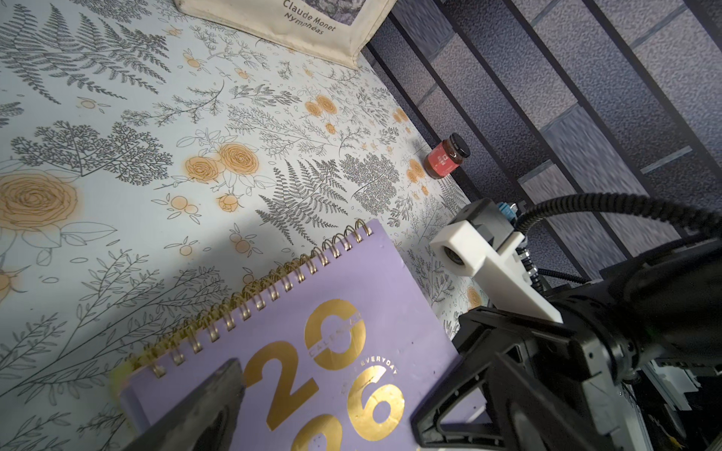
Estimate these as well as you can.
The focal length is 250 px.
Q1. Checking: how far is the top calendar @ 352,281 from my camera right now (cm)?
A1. I'd say 16 centimeters.

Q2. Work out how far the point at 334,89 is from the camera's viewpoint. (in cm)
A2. The camera is 48 centimeters from the point at 334,89.

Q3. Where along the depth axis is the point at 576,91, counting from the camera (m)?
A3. That's 0.52 meters.

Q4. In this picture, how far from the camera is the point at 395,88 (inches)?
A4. Approximately 28 inches.

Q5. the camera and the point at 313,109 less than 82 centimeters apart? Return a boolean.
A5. true

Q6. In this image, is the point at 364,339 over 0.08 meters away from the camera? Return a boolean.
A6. true

